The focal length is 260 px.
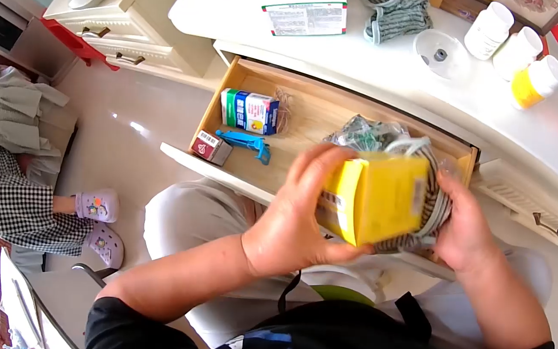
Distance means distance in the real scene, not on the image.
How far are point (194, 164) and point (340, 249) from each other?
1.058ft

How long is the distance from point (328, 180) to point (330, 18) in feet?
0.62

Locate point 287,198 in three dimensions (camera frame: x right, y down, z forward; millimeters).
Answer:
(7, 21, 227)

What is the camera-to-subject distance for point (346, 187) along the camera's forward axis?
0.702ft

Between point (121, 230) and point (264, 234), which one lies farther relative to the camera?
point (121, 230)

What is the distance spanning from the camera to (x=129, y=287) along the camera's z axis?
0.22 metres

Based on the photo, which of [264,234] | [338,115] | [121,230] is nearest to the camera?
[264,234]

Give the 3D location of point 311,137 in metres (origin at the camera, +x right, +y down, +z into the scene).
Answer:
(0.068, -0.078, 0.549)

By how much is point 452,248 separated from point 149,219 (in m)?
0.37

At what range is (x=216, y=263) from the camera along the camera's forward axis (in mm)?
227

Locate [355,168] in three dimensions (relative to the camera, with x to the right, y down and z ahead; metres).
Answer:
(0.062, -0.005, 0.208)

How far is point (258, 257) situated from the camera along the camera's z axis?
0.22 m

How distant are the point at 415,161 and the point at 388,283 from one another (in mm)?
477

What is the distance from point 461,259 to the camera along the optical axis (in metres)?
0.22

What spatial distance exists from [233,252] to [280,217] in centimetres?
5.5

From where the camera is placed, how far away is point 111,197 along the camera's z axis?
69.5 centimetres

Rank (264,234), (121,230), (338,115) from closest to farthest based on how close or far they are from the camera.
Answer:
(264,234) → (338,115) → (121,230)

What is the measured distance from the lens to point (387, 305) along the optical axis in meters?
0.41

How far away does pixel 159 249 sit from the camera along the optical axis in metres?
0.30

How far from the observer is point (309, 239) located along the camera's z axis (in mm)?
219

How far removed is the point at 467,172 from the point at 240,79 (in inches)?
20.69
